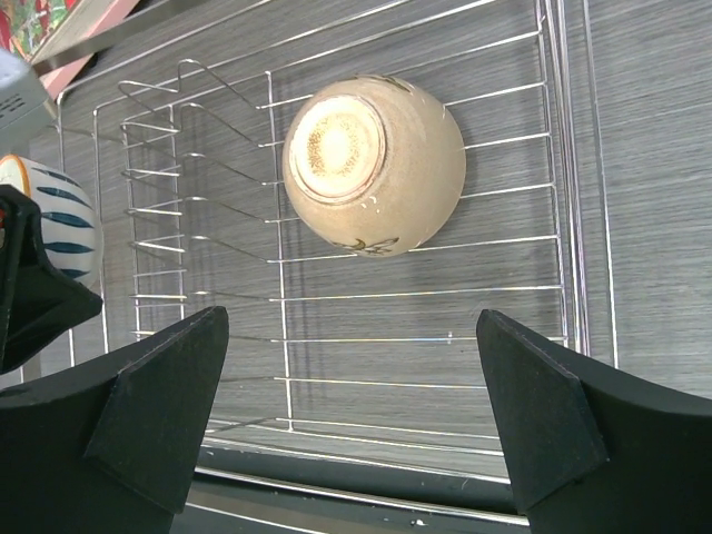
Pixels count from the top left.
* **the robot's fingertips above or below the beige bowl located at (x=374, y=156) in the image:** below
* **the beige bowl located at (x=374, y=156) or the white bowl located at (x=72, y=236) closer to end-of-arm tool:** the beige bowl
